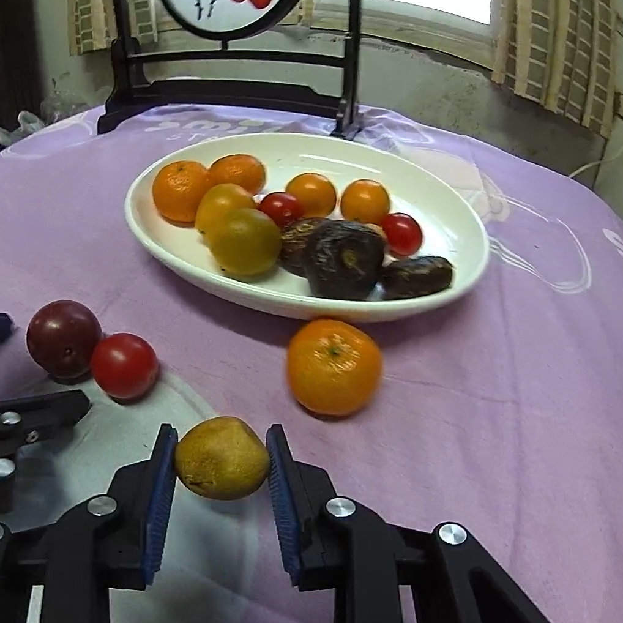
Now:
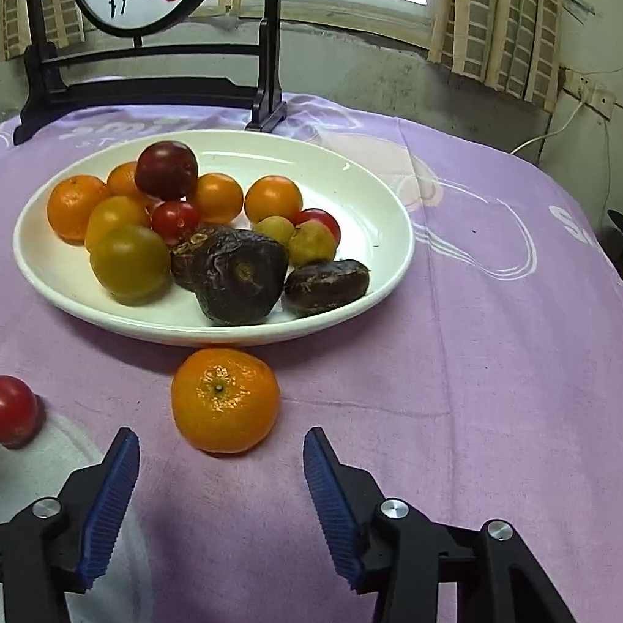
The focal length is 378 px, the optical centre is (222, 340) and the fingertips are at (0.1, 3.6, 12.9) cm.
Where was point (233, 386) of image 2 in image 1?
[348, 351]
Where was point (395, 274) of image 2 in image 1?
[474, 274]
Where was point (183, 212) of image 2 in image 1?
[289, 203]
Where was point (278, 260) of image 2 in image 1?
[378, 250]
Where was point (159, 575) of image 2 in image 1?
[264, 529]
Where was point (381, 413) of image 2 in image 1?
[461, 394]
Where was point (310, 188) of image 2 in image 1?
[395, 195]
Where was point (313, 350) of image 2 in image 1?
[403, 334]
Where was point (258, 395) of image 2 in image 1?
[368, 361]
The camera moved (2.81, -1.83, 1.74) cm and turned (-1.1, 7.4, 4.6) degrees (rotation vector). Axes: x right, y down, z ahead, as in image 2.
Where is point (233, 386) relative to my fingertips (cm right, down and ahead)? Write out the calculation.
In image 1: (348, 351)
Lens distortion: too large to triangulate
Depth by eye: about 13.9 cm
Right of the camera = (x - centre x) * depth / focal length = (233 - 222) * 13.9 / 378 = 0.4 cm
Down from the camera = (y - centre y) * depth / focal length = (386 - 340) * 13.9 / 378 = 1.7 cm
Offset = (right, down, depth) - fingertips = (0.4, 1.7, 13.9) - (0.1, 3.6, 12.9) = (0.3, -1.9, 1.0) cm
Between the fingers? maybe
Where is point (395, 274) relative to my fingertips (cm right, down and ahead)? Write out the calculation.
In image 1: (474, 274)
Lens distortion: too large to triangulate
Depth by eye: about 17.1 cm
Right of the camera: about 8.6 cm
Down from the camera: about -3.3 cm
Offset = (right, down, depth) - fingertips = (8.6, -3.3, 17.1) - (0.1, 3.6, 12.9) = (8.5, -6.9, 4.2) cm
Between the fingers? no
